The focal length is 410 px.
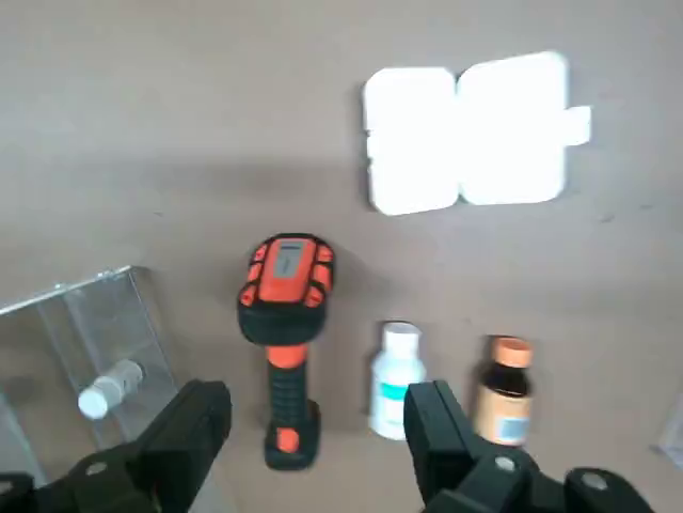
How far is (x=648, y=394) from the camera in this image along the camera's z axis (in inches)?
15.25

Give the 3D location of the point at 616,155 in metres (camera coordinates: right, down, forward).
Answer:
(0.224, -0.087, 0.338)

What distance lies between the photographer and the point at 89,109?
35.0 cm

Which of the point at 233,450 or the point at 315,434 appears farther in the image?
the point at 233,450

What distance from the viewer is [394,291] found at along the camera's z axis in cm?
37.6

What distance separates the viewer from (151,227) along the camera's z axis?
0.37m

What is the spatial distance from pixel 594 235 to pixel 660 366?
144mm

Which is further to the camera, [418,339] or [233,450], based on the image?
[233,450]

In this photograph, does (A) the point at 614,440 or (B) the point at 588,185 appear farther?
(A) the point at 614,440

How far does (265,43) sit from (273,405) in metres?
0.29

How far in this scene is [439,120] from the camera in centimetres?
32.0

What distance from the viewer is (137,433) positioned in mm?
430

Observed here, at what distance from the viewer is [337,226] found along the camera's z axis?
36.4cm

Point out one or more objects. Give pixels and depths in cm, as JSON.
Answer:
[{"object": "barcode scanner", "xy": [283, 330], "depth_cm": 28.8}, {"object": "white bottle", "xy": [397, 379], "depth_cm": 35.3}, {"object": "brown bottle", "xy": [504, 391], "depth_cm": 35.6}, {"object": "white case", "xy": [465, 135], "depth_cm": 32.4}]

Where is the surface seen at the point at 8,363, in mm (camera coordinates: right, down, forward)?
(-342, 105, 416)

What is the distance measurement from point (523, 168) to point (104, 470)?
32.3 cm

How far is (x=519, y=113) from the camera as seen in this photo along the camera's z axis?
1.019 feet

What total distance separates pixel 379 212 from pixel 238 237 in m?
0.13
